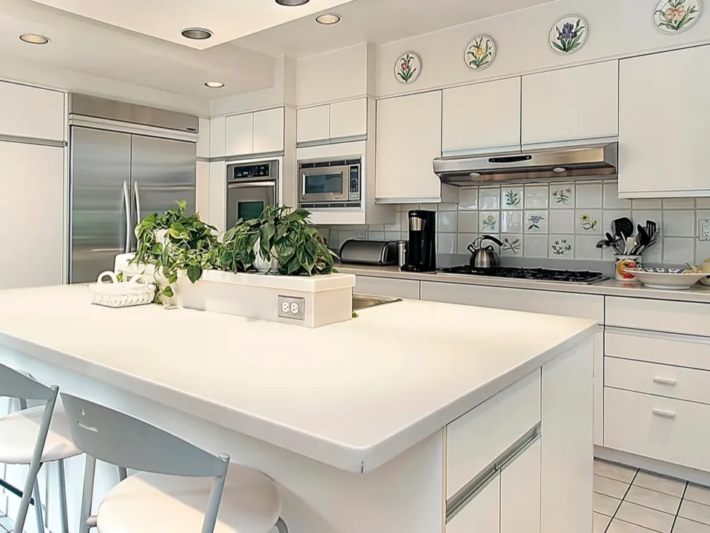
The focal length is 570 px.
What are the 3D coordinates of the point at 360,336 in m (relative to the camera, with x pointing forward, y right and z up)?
(1.61, 0.01, -0.20)

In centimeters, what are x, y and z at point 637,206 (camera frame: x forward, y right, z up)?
(329, 157, 34)

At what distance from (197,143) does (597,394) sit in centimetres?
341

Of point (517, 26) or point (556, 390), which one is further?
point (517, 26)

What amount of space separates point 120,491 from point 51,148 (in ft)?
9.69

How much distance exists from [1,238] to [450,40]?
296 centimetres

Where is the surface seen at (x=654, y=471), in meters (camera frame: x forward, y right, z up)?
(2.82, 1.43, -0.98)

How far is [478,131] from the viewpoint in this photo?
3482 millimetres

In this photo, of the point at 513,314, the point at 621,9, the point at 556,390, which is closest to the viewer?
the point at 556,390

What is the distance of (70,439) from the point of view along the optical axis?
5.01 ft

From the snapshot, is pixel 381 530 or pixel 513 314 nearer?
pixel 381 530

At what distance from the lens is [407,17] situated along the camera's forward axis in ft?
11.2

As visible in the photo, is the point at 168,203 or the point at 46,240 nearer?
the point at 46,240

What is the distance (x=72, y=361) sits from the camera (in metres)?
1.33

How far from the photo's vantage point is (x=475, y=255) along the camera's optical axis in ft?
12.1

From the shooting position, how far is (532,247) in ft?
12.1

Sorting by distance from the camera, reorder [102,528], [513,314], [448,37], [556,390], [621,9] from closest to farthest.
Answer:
[102,528] < [556,390] < [513,314] < [621,9] < [448,37]

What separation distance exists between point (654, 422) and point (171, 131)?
3.54m

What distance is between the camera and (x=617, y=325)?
284 cm

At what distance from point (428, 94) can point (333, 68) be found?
748 mm

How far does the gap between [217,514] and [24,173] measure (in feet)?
10.0

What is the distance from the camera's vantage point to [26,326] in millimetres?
1680

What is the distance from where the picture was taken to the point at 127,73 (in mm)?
3641
